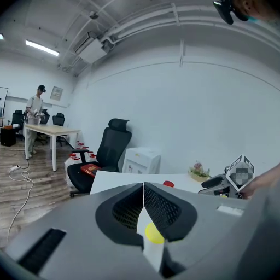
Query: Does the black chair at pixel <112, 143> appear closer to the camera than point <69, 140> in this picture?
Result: yes
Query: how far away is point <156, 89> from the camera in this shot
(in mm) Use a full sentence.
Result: Seen from the camera, point <156, 89> lies at a depth of 1026 millimetres.
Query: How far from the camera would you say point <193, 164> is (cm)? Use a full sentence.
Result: Relative to the camera, point <193, 164> sits at a depth of 78.7 centimetres.
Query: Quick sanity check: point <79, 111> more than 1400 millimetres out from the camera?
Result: yes
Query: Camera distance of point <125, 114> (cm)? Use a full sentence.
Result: From the lens, point <125, 114> is about 127.2 centimetres away.
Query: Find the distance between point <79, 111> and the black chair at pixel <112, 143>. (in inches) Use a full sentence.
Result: Going straight from point <79, 111> to the black chair at pixel <112, 143> covers 84.6 inches.
